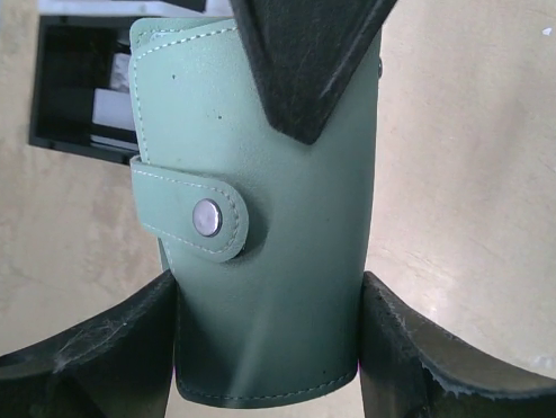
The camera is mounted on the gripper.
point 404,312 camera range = 10.5 centimetres.
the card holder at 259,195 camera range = 11.2 centimetres.
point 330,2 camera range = 9.3 centimetres.
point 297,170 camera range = 11.2 centimetres.
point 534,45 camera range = 30.1 centimetres.
